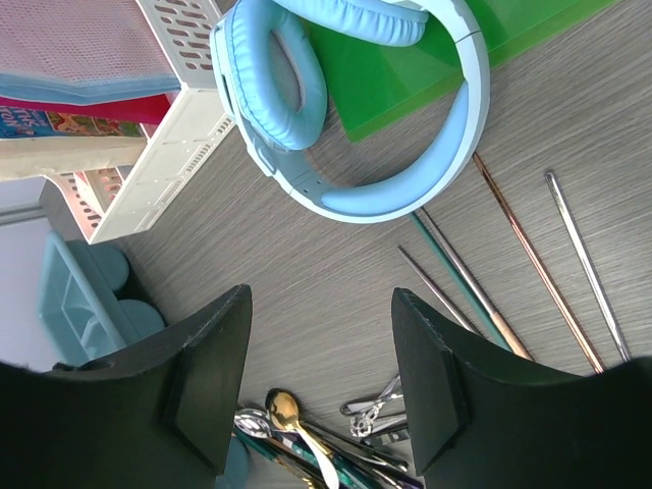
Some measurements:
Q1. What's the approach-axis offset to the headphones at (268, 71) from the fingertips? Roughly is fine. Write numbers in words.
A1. nineteen centimetres

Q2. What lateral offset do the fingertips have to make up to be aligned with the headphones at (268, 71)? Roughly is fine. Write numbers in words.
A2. left: four centimetres

